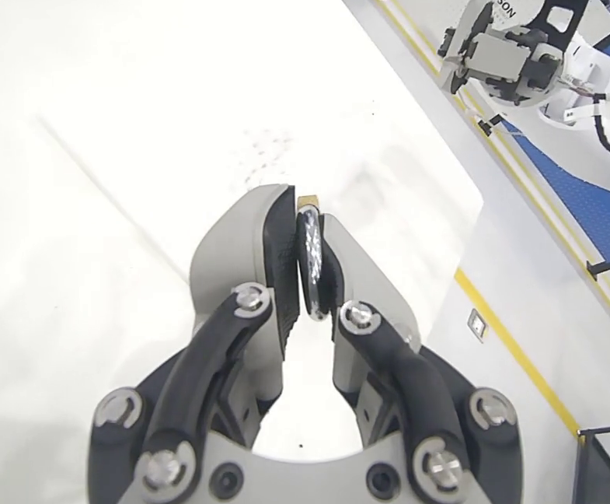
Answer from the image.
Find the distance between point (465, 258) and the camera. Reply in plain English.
Looking through the camera, point (465, 258) is about 1984 millimetres away.

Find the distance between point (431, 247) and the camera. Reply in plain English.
Looking through the camera, point (431, 247) is about 537 millimetres away.

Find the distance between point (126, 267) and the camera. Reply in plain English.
Looking through the camera, point (126, 267) is about 266 millimetres away.

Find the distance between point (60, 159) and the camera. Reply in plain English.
Looking through the camera, point (60, 159) is about 263 millimetres away.

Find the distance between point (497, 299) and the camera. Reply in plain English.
Looking through the camera, point (497, 299) is about 2026 millimetres away.

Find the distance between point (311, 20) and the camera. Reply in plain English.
Looking through the camera, point (311, 20) is about 562 millimetres away.

